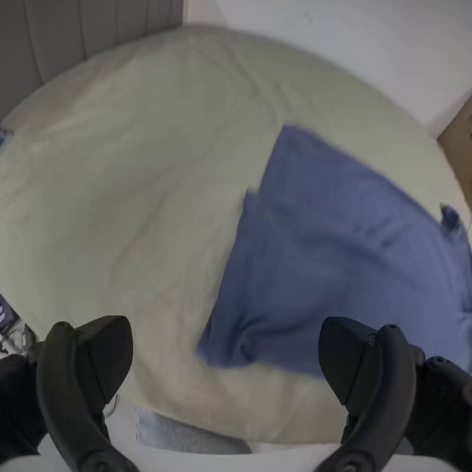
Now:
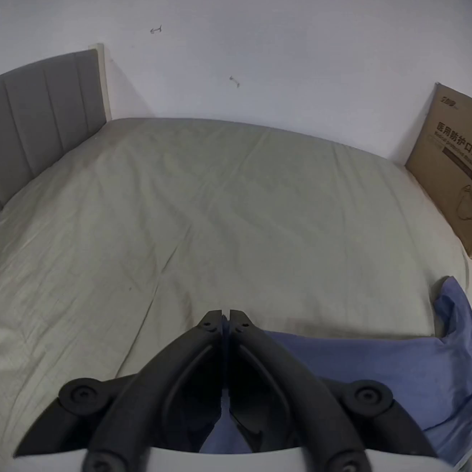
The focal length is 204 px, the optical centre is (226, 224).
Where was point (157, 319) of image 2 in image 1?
[256, 112]
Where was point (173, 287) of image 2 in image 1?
[267, 102]
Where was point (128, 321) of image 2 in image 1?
[234, 108]
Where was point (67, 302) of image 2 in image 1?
[178, 94]
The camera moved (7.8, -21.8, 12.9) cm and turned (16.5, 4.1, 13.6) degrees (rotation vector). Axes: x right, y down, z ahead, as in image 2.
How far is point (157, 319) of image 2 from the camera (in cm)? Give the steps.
Match in image 1: (256, 112)
Lens distortion: too large to triangulate
Depth ≈ 22.9 cm
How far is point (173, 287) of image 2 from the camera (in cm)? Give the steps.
Match in image 1: (267, 102)
Lens distortion: too large to triangulate
Depth ≈ 26.3 cm
